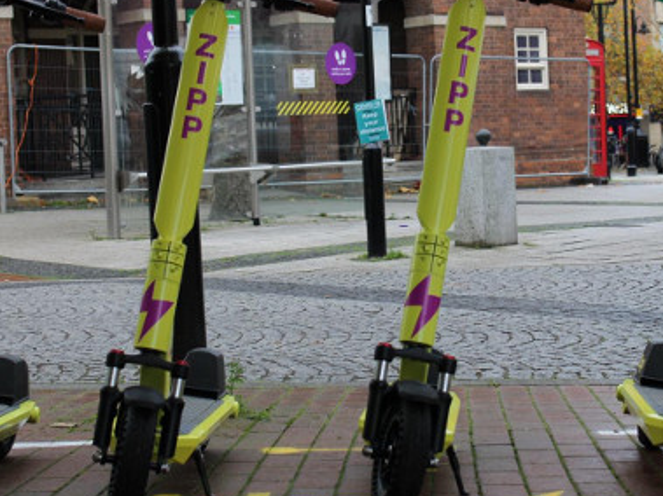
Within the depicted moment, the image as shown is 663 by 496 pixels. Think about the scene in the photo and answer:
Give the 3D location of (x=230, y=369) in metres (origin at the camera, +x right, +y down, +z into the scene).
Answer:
(-0.52, 0.63, 7.05)

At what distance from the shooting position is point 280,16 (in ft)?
60.0

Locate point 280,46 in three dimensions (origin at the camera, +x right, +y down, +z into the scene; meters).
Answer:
(-0.64, -2.57, 17.33)

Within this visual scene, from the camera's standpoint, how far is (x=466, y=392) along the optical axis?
6425 mm

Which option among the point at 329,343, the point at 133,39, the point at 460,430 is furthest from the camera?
the point at 133,39

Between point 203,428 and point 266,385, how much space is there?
82.8 inches

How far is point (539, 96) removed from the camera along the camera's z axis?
93.5 ft

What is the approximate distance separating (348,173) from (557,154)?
11.5m

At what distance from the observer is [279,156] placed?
57.0 feet

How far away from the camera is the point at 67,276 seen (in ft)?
39.1

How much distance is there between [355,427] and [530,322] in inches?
118

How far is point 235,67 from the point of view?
16.3 m

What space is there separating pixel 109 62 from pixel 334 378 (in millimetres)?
9097

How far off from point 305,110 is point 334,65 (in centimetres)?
83

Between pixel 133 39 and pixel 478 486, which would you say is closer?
pixel 478 486

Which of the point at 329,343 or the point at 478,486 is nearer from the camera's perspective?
the point at 478,486

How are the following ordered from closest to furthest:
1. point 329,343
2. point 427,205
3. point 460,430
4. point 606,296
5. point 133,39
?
point 427,205 → point 460,430 → point 329,343 → point 606,296 → point 133,39

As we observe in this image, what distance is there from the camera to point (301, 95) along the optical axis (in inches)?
695

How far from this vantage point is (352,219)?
1762cm

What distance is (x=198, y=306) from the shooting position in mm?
6049

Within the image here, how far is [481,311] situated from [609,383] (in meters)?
2.45

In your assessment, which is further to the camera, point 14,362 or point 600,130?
point 600,130

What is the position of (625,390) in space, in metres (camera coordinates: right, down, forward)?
(1.11, 0.54, 5.11)
